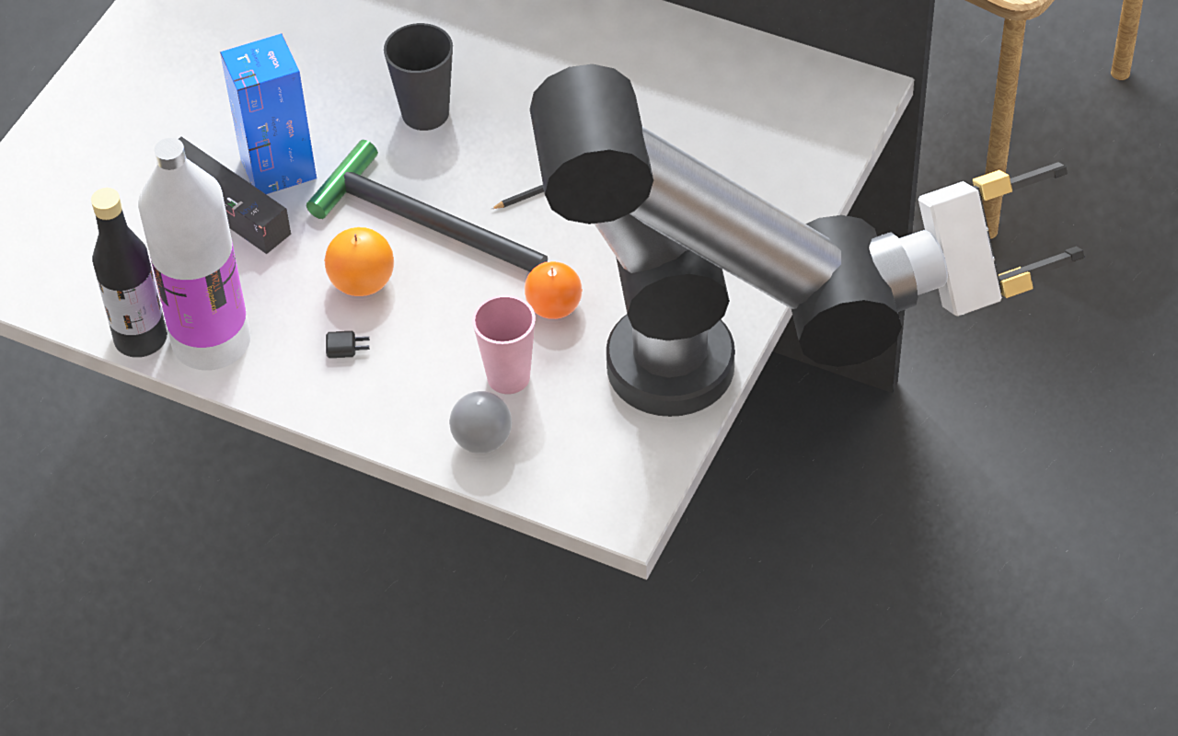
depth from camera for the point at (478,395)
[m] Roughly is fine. 2.9 m
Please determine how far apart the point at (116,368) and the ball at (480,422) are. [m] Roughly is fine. 0.4 m
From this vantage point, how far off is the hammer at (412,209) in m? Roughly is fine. 3.1 m
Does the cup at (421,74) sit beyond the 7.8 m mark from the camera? no
